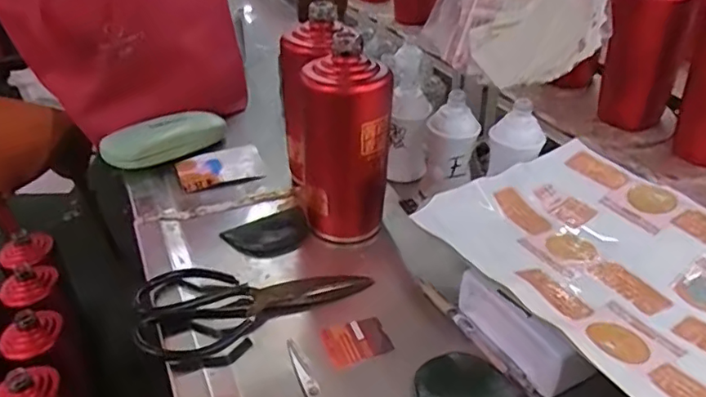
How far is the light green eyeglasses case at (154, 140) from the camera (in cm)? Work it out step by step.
Edge pixels: (101, 157), (226, 122)
Actual span parallel to the image plane: about 15.9 cm
Span in the image = sqrt((226 - 101)^2 + (157 - 122)^2) = 130 px
Focal length: about 560 px
Depth = focal length * actual span / span in the image = 560 * 15.9 / 130 = 68.5 cm
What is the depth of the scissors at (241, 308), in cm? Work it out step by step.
Edge pixels: (140, 288), (367, 288)
Actual span parallel to the image plane: about 19.6 cm
Span in the image = 367 - 140 = 227 px
Depth = focal length * actual span / span in the image = 560 * 19.6 / 227 = 48.4 cm
